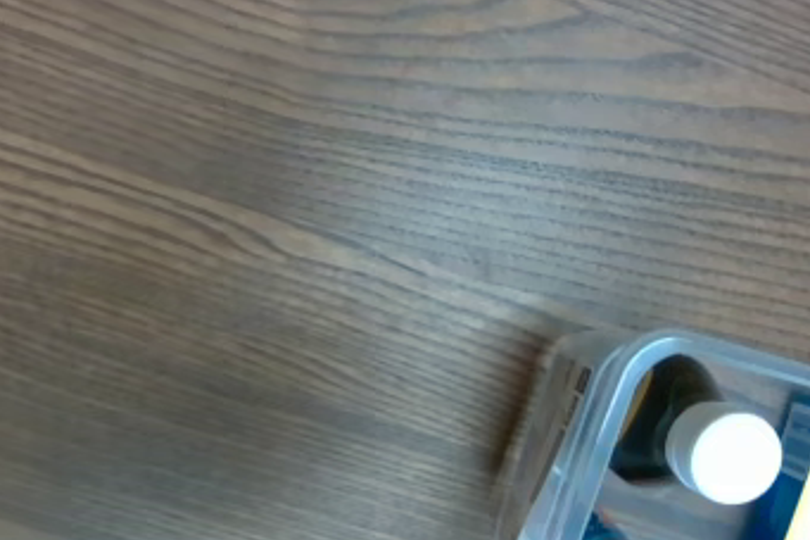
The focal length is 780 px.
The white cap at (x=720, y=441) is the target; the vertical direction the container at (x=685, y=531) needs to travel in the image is up.
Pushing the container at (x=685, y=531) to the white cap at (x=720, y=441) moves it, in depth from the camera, closer
